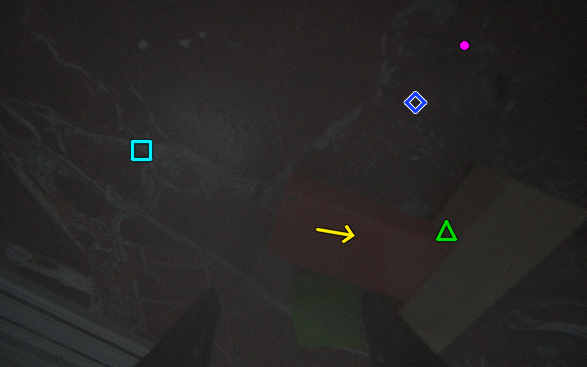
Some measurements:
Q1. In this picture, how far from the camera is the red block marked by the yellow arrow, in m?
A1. 0.075 metres

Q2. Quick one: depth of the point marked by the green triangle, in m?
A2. 0.078 metres

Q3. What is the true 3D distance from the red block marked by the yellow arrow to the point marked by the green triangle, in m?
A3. 0.037 metres

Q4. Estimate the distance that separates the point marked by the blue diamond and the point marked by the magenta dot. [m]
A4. 0.019 metres

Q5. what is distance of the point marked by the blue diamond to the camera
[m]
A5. 0.069 metres

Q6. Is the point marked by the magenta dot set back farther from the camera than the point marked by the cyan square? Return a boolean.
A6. false

